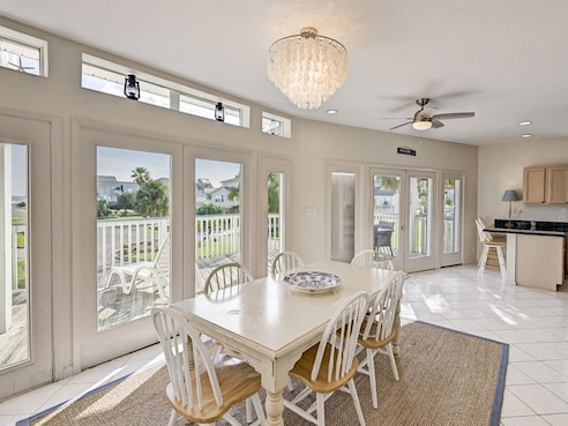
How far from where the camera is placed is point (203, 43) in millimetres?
2395

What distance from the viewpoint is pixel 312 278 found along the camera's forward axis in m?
2.40

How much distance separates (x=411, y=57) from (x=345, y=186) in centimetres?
265

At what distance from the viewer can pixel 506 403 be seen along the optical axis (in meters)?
2.08

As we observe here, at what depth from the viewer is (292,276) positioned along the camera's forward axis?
96.3 inches

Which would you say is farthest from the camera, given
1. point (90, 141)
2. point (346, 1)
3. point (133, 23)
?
point (90, 141)

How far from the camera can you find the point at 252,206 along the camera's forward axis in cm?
382

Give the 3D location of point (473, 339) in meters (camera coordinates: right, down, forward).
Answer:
(1.94, 1.29, 3.01)

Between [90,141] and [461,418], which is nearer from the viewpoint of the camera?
[461,418]

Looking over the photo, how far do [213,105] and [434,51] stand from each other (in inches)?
92.0

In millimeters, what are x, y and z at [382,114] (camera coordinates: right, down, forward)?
(1410, -1390, 4211)

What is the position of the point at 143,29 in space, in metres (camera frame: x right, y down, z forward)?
(-1.00, -1.32, 2.24)

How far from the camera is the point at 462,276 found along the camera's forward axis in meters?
5.46

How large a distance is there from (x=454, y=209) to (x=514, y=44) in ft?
15.6

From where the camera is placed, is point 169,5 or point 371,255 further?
point 371,255

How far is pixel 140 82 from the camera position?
296 centimetres

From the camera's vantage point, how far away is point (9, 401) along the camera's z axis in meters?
2.27

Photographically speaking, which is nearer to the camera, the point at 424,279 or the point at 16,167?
the point at 16,167

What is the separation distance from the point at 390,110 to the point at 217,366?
3606 millimetres

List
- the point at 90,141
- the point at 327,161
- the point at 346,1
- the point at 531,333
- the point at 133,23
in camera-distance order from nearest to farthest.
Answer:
1. the point at 346,1
2. the point at 133,23
3. the point at 90,141
4. the point at 531,333
5. the point at 327,161

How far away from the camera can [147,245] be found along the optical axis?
301 cm

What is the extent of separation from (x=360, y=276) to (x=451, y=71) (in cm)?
206

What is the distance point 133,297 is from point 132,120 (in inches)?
63.6
